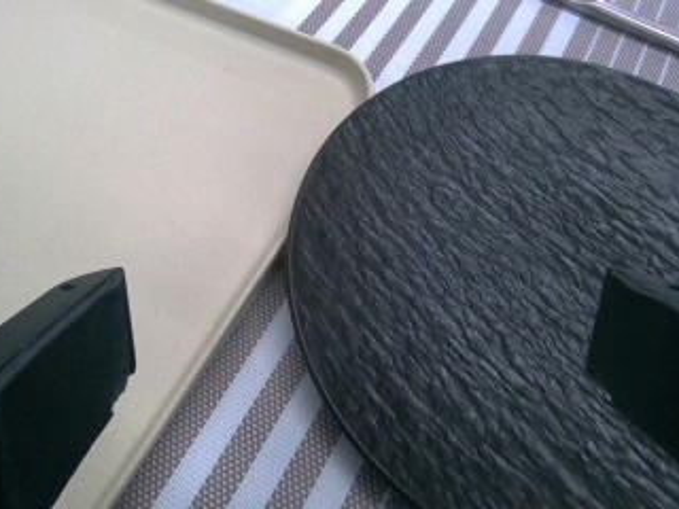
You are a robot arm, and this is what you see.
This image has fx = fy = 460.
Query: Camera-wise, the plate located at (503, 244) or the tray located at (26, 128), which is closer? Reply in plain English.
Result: Between the plate located at (503, 244) and the tray located at (26, 128), the one that comes first in depth is the plate.
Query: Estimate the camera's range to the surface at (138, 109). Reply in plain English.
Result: The distance from the camera to the surface at (138, 109) is 23.1 centimeters.
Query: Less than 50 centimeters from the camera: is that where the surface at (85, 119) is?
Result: yep
